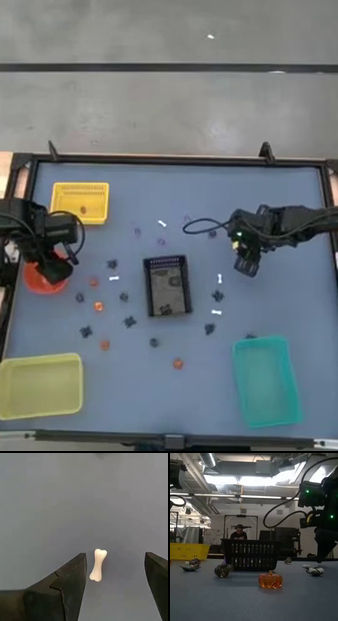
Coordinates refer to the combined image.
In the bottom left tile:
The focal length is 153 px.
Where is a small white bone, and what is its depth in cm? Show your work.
Location: (97, 565)
Edge pixels: (95, 580), (101, 549)
Apparent span = √((101 − 95)² + (580 − 549)²) = 32 px
Physical span ≈ 2.5 cm
Distance = focal length × physical span ÷ apparent span = 153 × 2.5 ÷ 32 = 12.0 cm
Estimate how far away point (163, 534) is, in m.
0.13
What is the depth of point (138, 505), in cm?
12.4
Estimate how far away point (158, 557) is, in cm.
9.6
